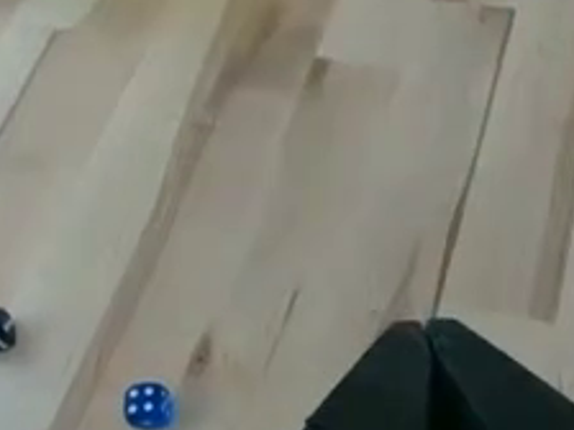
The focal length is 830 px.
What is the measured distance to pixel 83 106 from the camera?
0.409 metres

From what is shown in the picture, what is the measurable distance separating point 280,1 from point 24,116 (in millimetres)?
138

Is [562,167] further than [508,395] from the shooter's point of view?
Yes

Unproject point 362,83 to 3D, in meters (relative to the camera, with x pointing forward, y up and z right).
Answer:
(0.377, 0.060, 0.035)

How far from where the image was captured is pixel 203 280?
0.341m

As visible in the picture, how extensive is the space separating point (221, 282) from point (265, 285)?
0.060 ft

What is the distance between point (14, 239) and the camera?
0.375 m

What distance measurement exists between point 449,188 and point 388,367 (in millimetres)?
257

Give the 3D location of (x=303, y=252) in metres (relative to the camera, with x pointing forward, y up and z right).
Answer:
(0.338, -0.015, 0.007)

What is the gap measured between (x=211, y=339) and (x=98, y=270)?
0.063 m

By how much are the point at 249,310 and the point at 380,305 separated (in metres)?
0.052

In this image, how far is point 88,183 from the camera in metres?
0.382

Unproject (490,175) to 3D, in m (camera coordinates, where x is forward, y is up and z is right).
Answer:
(0.336, 0.016, 0.084)

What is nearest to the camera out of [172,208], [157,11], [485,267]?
[485,267]

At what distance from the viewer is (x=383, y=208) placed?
13.38 inches

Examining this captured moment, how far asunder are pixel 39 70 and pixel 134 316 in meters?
0.158

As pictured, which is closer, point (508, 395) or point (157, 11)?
point (508, 395)

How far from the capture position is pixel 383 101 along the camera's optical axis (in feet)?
1.212

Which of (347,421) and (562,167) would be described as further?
(562,167)

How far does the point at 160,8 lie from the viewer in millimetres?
433

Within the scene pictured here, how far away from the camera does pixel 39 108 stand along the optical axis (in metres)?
0.414

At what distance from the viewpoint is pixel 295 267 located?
1.100 feet

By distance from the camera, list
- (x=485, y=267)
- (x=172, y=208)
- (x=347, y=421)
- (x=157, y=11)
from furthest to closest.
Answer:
(x=157, y=11)
(x=172, y=208)
(x=485, y=267)
(x=347, y=421)
